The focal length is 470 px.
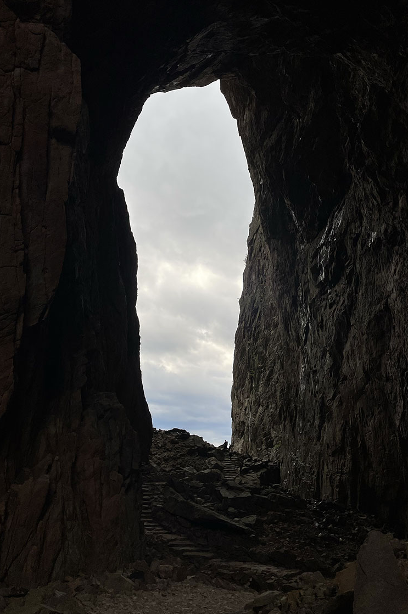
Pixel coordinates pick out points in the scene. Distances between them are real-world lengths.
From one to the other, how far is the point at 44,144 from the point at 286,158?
13702 millimetres

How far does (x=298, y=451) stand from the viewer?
21.7 m

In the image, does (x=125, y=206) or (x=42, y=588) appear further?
(x=125, y=206)

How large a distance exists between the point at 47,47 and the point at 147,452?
53.3 ft

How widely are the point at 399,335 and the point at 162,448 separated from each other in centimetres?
1338

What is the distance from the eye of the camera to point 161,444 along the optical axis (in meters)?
24.3

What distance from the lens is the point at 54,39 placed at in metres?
10.6

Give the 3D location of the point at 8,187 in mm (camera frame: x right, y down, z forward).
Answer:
(-4171, -2549, 9891)

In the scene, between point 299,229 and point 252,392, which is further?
point 252,392

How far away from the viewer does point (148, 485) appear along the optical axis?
56.1 ft

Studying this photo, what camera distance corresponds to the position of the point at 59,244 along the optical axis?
1064 cm

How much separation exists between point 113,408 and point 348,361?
30.9 ft

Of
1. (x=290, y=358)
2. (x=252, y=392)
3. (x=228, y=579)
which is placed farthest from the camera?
(x=252, y=392)

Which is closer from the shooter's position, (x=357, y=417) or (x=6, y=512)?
(x=6, y=512)

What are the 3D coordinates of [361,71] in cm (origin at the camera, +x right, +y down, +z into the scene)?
(501, -748, 1483)

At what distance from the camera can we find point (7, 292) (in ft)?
31.7

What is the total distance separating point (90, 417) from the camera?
1240 cm

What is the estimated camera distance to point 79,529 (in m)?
10.9

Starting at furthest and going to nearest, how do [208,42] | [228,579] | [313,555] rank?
[208,42], [313,555], [228,579]

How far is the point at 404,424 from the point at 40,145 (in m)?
12.6

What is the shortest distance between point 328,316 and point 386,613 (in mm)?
15347

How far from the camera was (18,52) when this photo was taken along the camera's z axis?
10240mm

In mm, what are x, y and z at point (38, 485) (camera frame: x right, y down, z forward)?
(-3639, 3917, 10349)
